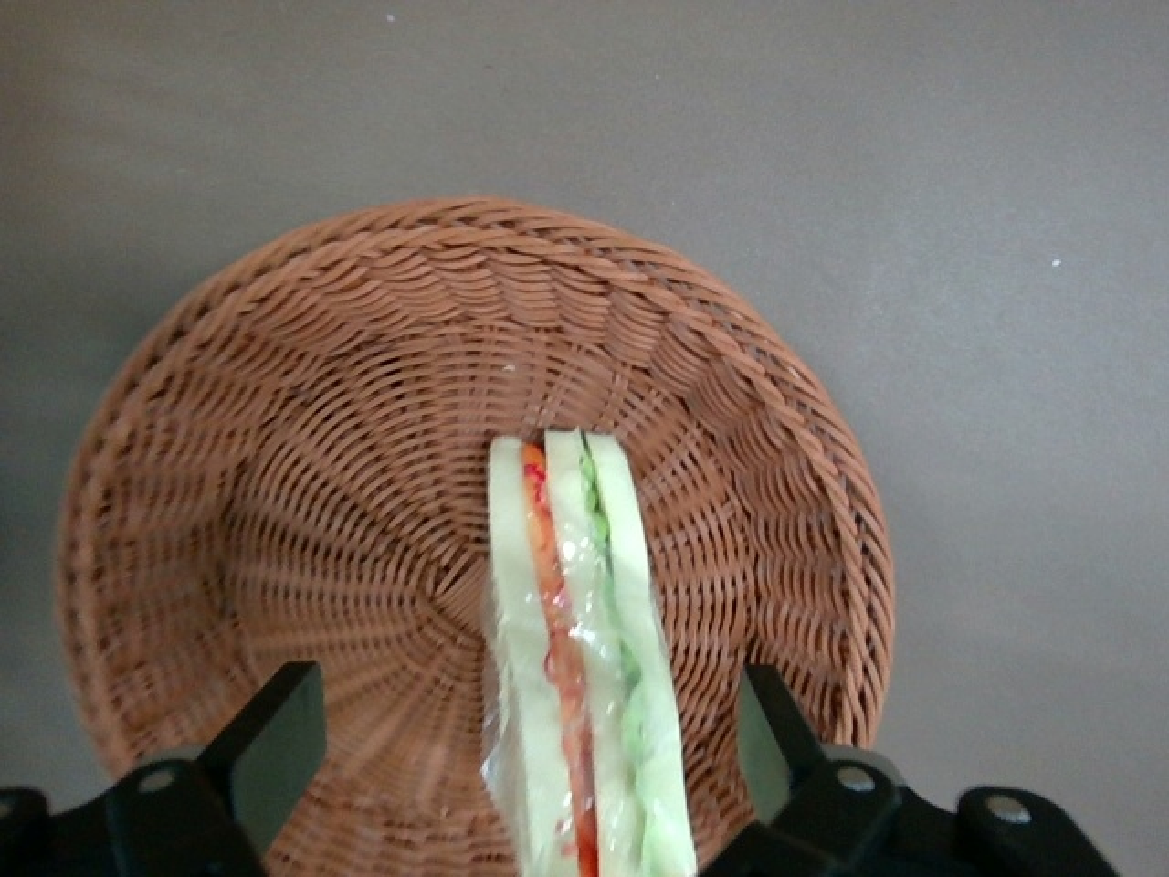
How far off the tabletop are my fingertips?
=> about 13.2 centimetres
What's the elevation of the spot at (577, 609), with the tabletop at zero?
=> about 8.3 centimetres
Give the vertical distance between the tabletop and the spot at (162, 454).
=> about 3.8 centimetres
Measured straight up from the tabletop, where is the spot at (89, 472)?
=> about 5.2 centimetres
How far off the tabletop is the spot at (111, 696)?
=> about 4.9 centimetres
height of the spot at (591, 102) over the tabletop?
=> about 0.0 centimetres
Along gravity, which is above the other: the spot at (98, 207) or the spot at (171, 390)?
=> the spot at (171, 390)
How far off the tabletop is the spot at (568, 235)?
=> about 5.6 centimetres
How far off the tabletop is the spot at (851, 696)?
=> about 6.0 centimetres
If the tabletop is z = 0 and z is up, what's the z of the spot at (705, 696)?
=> about 1.9 centimetres
